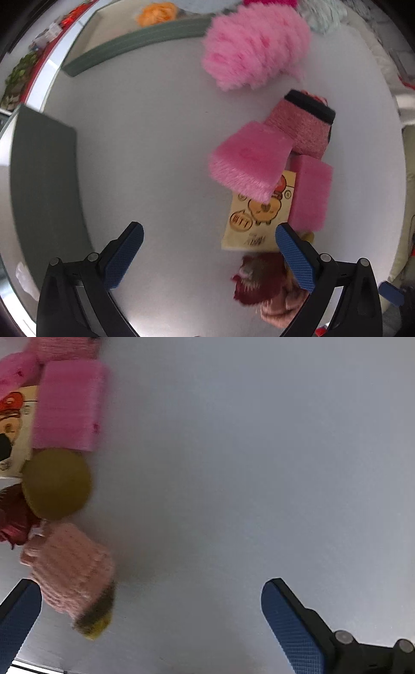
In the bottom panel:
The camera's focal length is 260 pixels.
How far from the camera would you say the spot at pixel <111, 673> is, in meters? 0.184 meters
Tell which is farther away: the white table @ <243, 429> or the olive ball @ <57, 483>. the white table
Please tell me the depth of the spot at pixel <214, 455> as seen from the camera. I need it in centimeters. 16.8 centimeters
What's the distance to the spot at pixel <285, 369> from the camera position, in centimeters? 16.4 centimeters
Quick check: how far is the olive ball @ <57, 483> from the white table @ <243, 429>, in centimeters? 12.4 centimeters
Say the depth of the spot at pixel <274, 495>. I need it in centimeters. 17.3 centimeters
